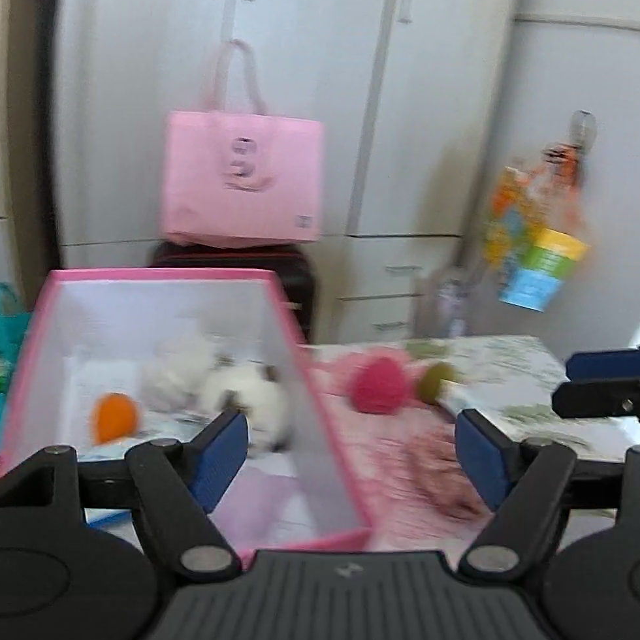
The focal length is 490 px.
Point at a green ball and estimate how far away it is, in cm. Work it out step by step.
Position in the image: (436, 382)
Edges: (420, 400), (449, 364)
Size in pixels = √((449 − 420)² + (400 − 364)²) = 46 px
Actual size ≈ 4.8 cm
Depth = focal length × actual size / size in pixels = 490 × 4.8 / 46 = 51.1 cm
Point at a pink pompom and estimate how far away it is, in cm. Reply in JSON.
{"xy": [379, 385], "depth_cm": 46.0}
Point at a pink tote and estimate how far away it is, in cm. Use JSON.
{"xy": [243, 188], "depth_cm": 92.6}
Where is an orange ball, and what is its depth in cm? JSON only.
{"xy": [116, 416], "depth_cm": 35.5}
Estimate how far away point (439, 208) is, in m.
1.276
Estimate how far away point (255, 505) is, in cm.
34.3
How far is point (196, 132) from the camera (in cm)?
88.5
